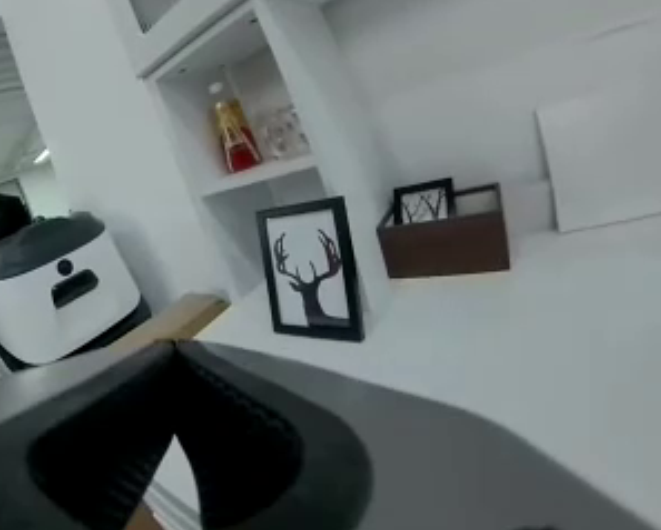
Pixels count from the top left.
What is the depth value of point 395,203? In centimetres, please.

68.3

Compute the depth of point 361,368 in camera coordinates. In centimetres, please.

46.5

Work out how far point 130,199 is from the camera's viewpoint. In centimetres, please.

108.3

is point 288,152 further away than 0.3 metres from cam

Yes.

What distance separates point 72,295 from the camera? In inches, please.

33.1

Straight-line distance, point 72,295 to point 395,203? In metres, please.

0.935

